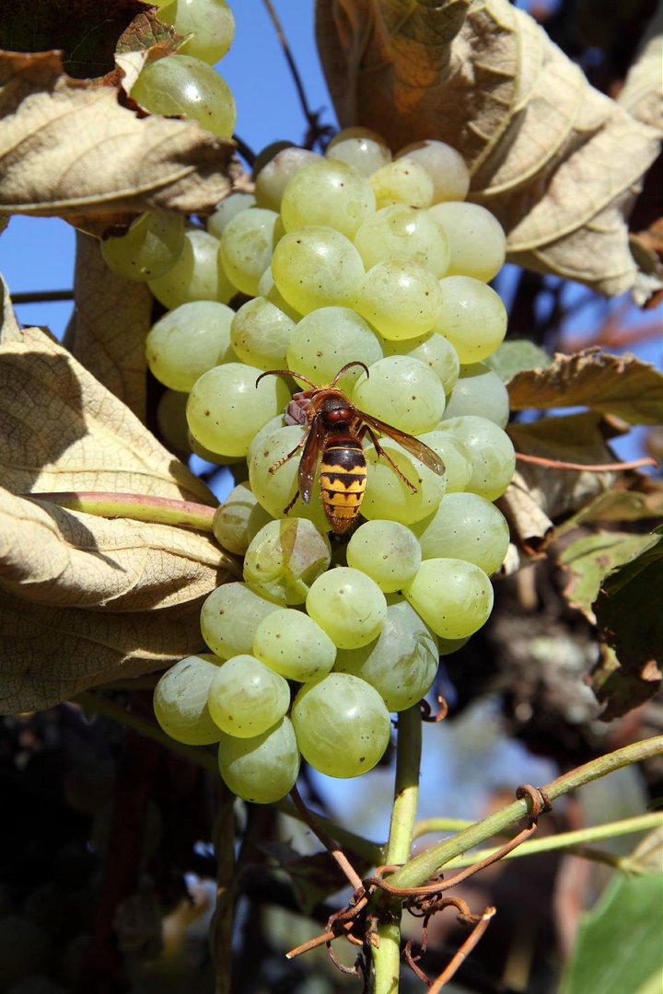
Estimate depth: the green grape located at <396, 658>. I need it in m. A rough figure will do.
0.26 meters.

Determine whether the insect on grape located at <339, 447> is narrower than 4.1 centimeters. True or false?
True.

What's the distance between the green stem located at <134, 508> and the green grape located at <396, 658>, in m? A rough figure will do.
0.06 meters.

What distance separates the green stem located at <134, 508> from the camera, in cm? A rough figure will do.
28 centimeters.

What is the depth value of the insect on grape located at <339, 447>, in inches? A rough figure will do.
10 inches.

